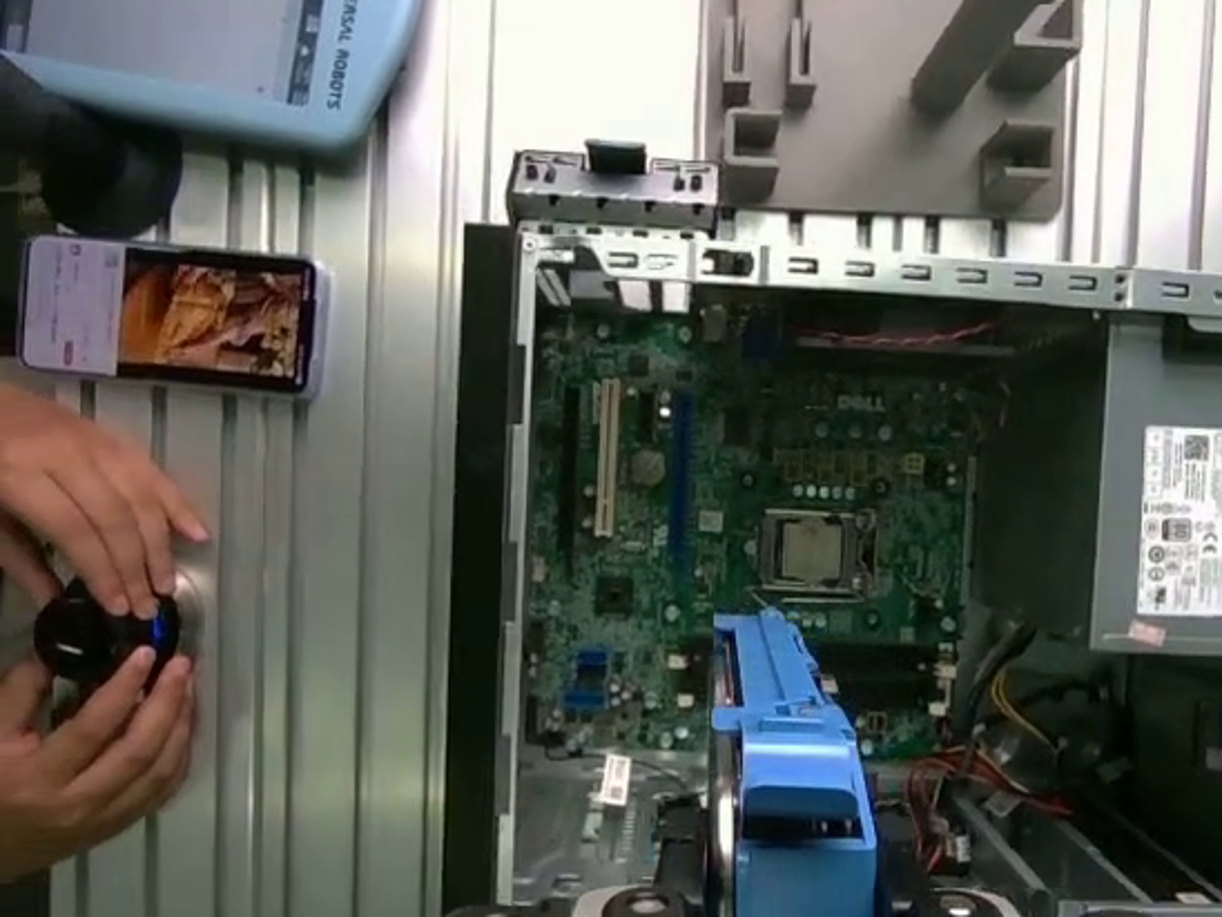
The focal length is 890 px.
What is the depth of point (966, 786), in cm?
47.9
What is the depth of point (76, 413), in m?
0.49
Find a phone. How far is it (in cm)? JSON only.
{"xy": [130, 311], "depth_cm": 48.5}
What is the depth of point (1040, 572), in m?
0.42
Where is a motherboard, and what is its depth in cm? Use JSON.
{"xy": [730, 462], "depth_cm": 49.9}
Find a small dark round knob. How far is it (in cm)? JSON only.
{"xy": [81, 641], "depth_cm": 45.5}
